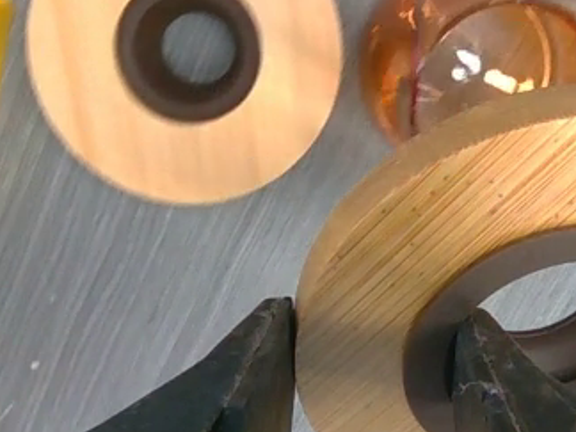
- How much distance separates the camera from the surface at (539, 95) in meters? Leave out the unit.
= 0.121
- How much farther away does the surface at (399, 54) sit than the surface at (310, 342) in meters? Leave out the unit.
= 0.163
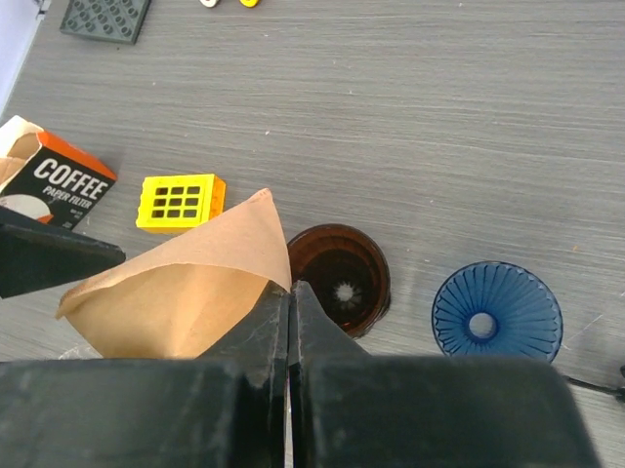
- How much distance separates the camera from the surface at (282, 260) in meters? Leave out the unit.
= 0.149
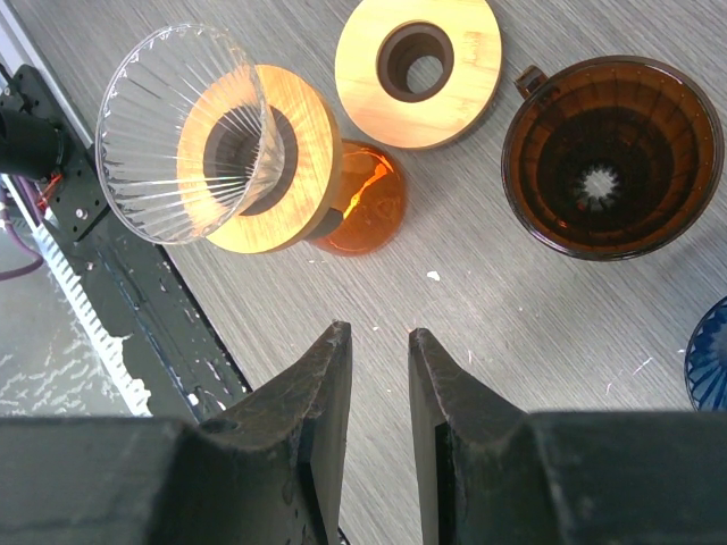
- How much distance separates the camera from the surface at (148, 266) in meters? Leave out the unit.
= 0.484
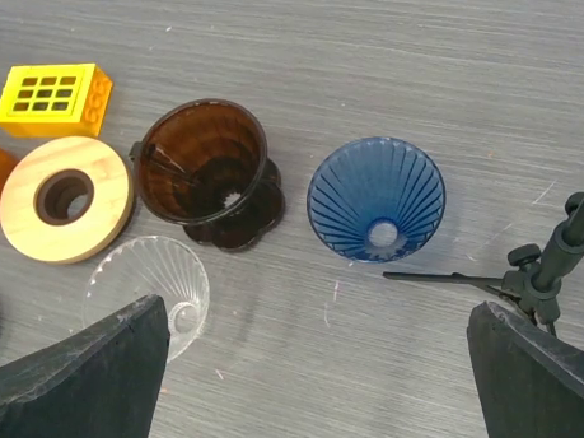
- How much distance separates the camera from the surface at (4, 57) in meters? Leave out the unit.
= 0.634
